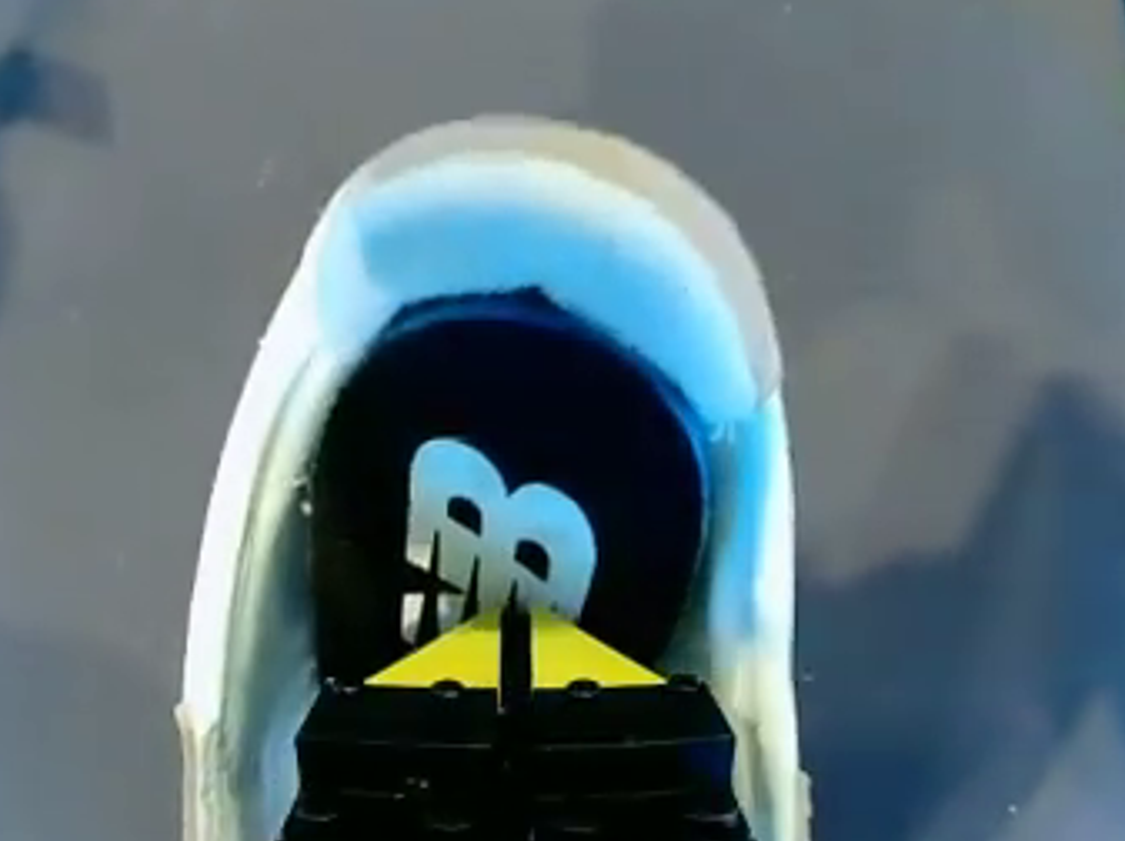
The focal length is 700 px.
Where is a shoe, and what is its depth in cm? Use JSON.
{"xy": [512, 392], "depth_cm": 8.9}
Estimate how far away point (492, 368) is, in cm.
8.8
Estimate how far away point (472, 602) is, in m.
0.101
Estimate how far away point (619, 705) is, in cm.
7.6
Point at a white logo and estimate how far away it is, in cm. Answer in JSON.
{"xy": [475, 525], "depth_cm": 9.7}
